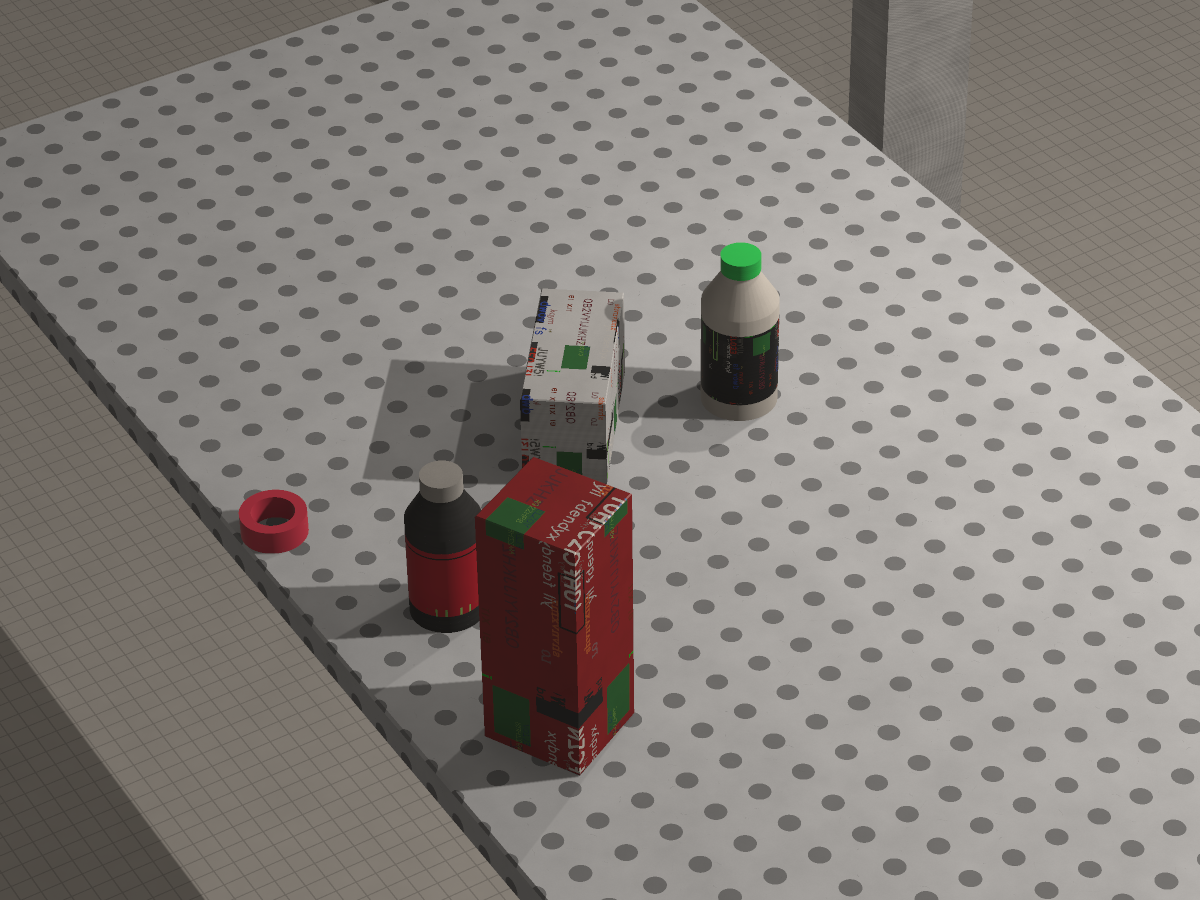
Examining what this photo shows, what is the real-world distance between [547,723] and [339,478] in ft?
1.124

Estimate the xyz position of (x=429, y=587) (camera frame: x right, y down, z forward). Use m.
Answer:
(-0.118, 0.095, 2.518)

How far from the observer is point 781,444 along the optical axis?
8.857 ft

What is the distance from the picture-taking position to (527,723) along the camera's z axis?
7.964 feet

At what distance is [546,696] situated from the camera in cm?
240.1

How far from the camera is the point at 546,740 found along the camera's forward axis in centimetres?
242.7

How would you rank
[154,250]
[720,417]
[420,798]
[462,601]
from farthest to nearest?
[420,798] > [154,250] > [720,417] > [462,601]

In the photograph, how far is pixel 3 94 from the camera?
4445mm

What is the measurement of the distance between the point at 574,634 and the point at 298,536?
334 mm

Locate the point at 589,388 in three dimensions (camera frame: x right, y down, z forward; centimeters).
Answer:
(-0.8, -4.4, 263.2)

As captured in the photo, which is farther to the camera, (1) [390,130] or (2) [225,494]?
(1) [390,130]

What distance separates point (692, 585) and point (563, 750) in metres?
0.207

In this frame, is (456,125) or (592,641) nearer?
(592,641)

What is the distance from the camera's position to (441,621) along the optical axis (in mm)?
2536

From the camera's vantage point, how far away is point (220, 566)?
375.7 centimetres

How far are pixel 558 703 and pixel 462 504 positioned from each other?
0.173m

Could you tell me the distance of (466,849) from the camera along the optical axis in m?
3.435

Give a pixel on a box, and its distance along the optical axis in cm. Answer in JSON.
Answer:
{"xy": [574, 381], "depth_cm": 263.8}
